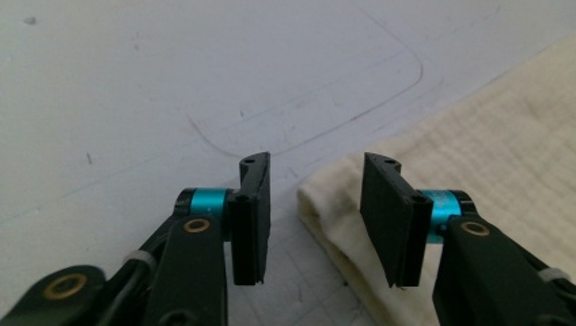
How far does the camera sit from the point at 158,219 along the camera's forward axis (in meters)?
0.108

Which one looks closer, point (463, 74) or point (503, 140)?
point (503, 140)

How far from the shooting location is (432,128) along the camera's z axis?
0.502ft

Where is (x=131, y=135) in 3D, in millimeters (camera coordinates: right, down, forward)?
(-68, -12, 127)

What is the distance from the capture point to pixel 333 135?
141mm

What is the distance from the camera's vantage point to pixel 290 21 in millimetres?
190

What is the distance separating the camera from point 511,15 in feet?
0.777

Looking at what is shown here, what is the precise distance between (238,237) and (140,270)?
0.022 meters

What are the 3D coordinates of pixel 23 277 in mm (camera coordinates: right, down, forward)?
(-83, 36, 92)

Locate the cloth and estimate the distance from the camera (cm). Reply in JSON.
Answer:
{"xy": [489, 136], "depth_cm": 15.5}

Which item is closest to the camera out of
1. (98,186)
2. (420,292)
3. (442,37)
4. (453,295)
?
(453,295)

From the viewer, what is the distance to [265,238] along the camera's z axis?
8.5 centimetres

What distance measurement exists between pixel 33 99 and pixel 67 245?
0.075 meters

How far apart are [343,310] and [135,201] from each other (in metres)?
0.085

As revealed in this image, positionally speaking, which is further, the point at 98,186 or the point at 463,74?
the point at 463,74

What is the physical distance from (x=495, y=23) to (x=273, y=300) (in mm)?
259

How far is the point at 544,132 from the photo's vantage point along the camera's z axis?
0.163 metres

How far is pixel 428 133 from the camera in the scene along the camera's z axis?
15.1cm
